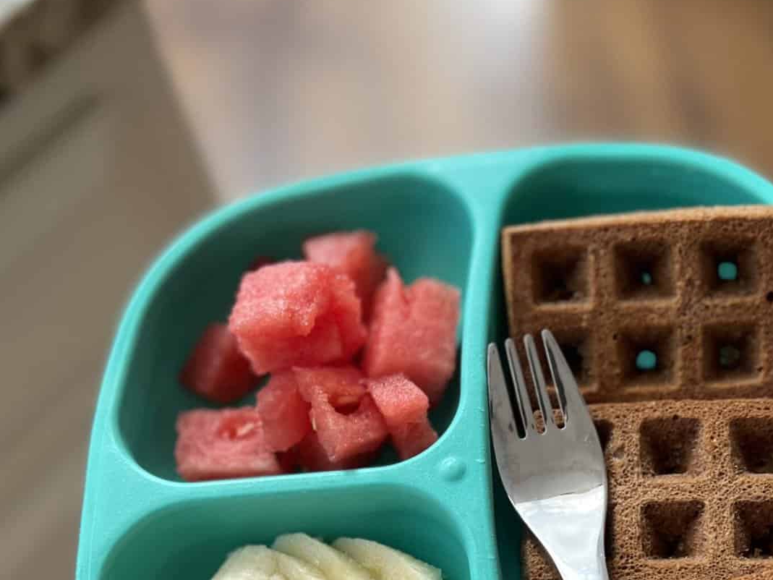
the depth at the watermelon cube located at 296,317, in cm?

about 39.7 cm

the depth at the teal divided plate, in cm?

about 40.0 cm

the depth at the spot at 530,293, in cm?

about 42.0 cm

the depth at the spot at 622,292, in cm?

about 42.3 cm

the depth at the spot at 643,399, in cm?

about 41.9 cm

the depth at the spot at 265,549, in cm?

about 39.8 cm

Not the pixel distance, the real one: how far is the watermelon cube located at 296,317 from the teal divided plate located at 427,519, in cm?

about 5.7 cm

